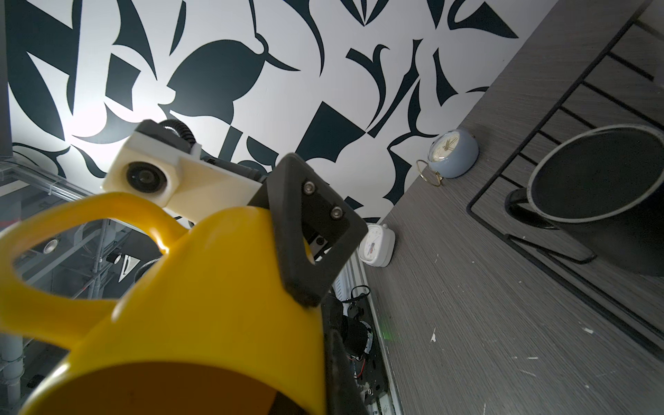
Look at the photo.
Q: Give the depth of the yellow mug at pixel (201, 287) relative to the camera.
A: 0.066 meters
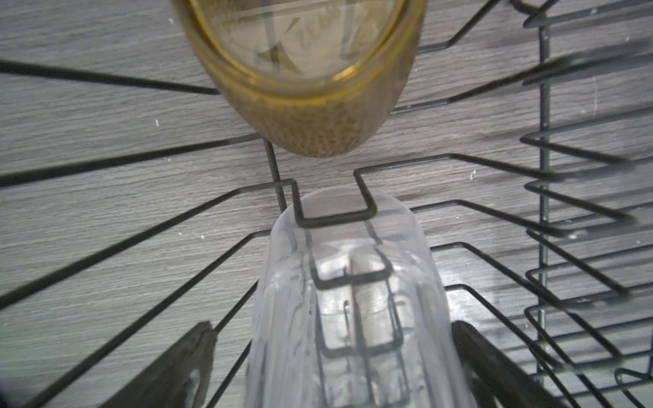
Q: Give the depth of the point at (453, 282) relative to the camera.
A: 0.172 meters
